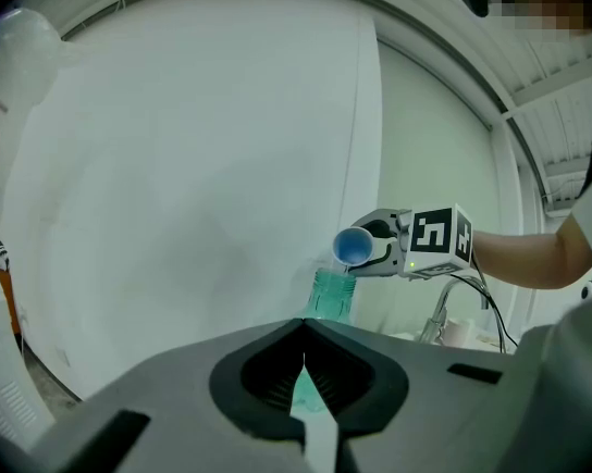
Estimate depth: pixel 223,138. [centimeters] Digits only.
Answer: 34
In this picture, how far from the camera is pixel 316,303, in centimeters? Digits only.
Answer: 23
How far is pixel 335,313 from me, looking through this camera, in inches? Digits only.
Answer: 9
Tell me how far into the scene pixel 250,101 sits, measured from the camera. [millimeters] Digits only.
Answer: 350
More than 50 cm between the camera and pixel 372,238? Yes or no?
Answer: no
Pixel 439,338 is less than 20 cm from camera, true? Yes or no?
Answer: no
